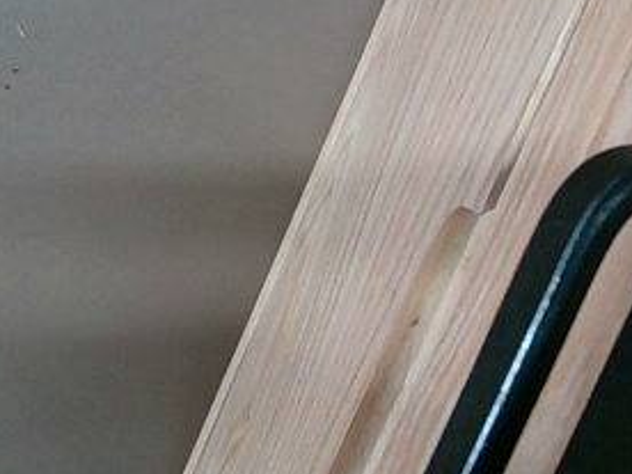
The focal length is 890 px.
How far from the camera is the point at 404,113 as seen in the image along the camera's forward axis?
1.046 feet

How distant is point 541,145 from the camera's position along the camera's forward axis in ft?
0.737

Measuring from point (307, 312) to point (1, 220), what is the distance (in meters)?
0.137

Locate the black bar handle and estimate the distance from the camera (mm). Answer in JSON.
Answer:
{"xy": [530, 369], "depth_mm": 142}

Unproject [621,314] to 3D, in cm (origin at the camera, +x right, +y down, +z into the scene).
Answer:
(5.9, 1.5, 17.5)

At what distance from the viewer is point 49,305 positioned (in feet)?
1.272

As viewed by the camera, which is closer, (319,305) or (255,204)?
(319,305)

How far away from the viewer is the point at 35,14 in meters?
0.350

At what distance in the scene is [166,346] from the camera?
407 mm

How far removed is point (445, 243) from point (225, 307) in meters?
0.175

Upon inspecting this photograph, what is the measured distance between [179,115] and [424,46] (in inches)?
4.49

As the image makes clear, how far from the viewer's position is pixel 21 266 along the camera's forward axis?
0.379m

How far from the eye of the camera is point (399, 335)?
0.265m

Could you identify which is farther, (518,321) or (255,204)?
(255,204)

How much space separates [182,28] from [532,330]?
26.2 centimetres

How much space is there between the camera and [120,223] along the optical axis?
1.261 feet

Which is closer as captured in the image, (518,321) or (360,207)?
(518,321)

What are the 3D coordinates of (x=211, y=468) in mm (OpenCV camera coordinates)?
(-46, 100, 392)
